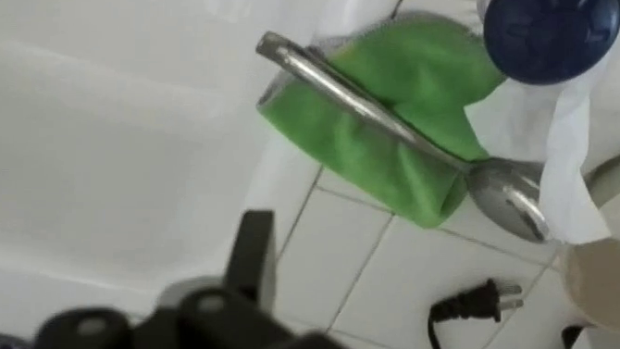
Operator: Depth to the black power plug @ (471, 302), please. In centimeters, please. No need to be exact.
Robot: The camera sees the black power plug @ (471, 302) at a depth of 46 cm.
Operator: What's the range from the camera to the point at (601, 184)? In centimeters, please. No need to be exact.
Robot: The depth of the point at (601, 184) is 37 cm.
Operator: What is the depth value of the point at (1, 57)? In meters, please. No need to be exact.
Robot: The distance between the lens and the point at (1, 57) is 0.60 m.
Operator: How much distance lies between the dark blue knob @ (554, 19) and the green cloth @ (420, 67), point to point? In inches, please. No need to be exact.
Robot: Taking depth into account, the dark blue knob @ (554, 19) and the green cloth @ (420, 67) are 4 in apart.
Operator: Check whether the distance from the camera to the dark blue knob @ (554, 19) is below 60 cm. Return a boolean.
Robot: True
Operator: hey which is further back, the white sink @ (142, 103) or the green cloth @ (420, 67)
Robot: Out of the white sink @ (142, 103) and the green cloth @ (420, 67), the one further from the camera is the white sink.
